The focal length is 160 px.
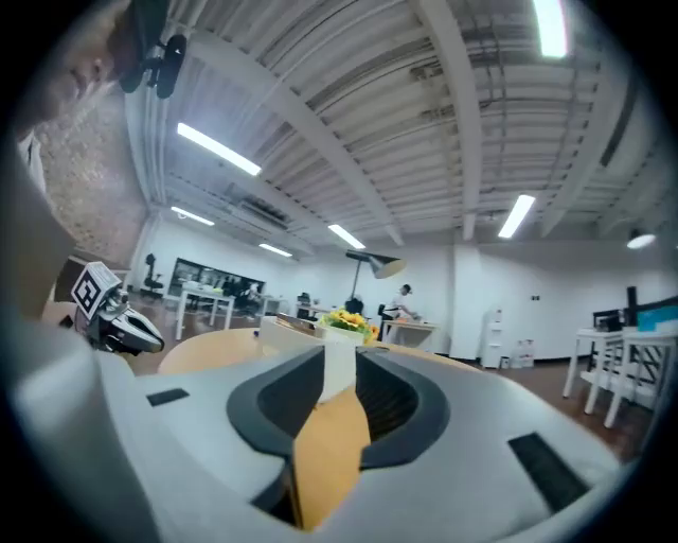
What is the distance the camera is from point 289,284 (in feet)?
19.12

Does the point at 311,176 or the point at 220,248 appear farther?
the point at 220,248

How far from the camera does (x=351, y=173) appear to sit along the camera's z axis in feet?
7.35

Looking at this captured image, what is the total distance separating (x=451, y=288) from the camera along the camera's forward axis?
311.1 cm

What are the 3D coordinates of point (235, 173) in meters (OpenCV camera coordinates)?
(-1.829, -1.660, 2.281)

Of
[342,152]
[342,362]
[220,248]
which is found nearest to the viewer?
[342,362]

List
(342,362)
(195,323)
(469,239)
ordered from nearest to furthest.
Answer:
(342,362)
(195,323)
(469,239)

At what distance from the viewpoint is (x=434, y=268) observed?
340.5 cm

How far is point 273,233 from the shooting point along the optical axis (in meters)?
4.83

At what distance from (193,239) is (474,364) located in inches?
314.67

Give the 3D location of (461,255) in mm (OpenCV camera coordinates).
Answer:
(2750, -284, 3092)

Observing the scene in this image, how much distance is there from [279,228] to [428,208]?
377.6cm

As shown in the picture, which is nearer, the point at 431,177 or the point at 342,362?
the point at 342,362

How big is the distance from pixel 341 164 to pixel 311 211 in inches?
67.15

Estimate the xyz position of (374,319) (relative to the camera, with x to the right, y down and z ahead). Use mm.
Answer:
(871, 1300, 3824)

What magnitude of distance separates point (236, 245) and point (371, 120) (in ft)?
17.84

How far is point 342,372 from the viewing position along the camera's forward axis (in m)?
0.25

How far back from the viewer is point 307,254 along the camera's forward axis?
5.69 m

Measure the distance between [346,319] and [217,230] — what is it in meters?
5.98

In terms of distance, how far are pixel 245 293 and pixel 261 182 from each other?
393.6 cm

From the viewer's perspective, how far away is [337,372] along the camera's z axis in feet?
0.78

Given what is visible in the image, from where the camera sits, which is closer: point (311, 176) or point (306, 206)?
point (311, 176)

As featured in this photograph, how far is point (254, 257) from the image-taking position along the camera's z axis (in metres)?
5.52
